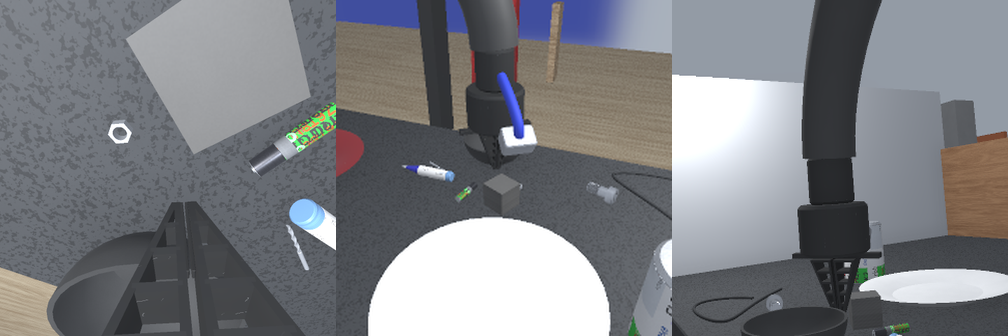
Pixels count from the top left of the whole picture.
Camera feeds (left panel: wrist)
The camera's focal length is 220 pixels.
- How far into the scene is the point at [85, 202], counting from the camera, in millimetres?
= 132
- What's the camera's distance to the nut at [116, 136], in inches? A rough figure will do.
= 4
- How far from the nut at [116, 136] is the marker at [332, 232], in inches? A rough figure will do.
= 5
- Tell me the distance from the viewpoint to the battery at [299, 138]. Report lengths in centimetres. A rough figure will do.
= 10
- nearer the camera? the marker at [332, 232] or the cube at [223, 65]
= cube
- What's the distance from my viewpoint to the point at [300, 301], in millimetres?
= 191
